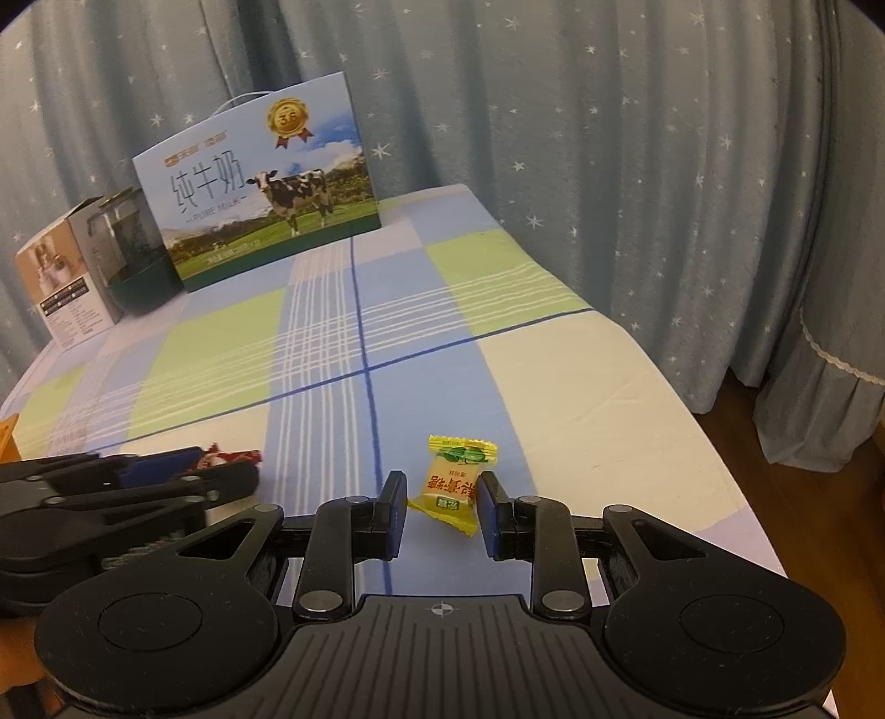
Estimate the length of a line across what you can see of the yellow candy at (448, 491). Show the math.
Physical size ≈ 3.4 cm
Edge pixels: (441, 521), (463, 439)
Apparent size = √((463 - 441)² + (521 - 439)²) = 85 px
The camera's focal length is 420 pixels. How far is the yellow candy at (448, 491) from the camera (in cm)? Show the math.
Depth = focal length × physical size / apparent size = 420 × 3.4 / 85 = 16.8 cm
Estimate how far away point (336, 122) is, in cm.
38.7
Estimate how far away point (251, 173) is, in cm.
40.0
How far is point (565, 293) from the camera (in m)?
0.31
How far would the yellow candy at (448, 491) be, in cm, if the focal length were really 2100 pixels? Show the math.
Depth = focal length × physical size / apparent size = 2100 × 3.4 / 85 = 84.0 cm
